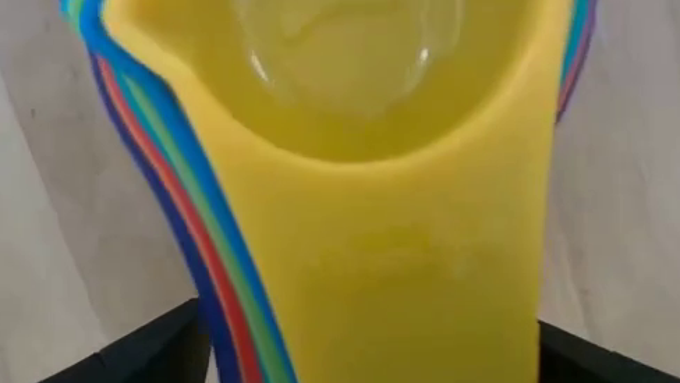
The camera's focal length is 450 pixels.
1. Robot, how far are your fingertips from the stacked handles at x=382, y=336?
4.0 cm
